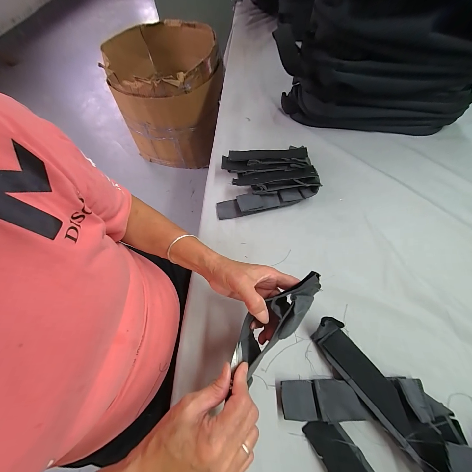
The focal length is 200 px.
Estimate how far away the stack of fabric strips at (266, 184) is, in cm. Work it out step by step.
Endpoints: (216, 205), (320, 182)
Physical span ~ 25.3 cm
Span in pixels = sqrt((320 - 216)**2 + (205 - 182)**2) = 107 px
Depth = focal length * physical span / span in pixels = 200 * 25.3 / 107 = 47.3 cm
